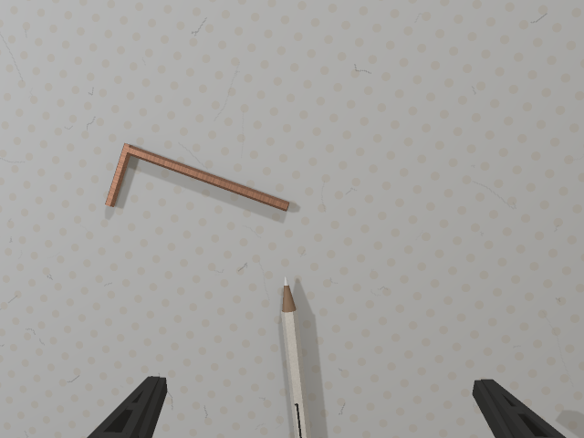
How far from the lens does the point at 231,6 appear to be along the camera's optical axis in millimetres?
223

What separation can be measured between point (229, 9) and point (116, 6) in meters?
0.057

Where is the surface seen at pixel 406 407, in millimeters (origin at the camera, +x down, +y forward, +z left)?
(92, 229, -56)

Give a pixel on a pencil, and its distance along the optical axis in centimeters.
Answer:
(295, 365), 22.4 centimeters

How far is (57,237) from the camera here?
0.774 ft

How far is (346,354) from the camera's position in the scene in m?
0.229

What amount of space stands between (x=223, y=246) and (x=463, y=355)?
0.127 meters

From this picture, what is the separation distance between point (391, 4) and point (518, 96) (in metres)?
0.072

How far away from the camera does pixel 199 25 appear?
0.735 ft

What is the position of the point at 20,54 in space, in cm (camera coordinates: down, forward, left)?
(-8.3, 23.1, 13.7)

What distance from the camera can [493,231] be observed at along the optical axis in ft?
0.725

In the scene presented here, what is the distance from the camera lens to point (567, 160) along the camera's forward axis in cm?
21.7

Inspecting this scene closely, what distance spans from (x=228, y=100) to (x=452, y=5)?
11.2 centimetres

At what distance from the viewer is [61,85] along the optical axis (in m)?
0.231

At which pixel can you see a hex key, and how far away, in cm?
[186, 172], 22.5 cm

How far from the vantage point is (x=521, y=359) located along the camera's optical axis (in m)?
0.224
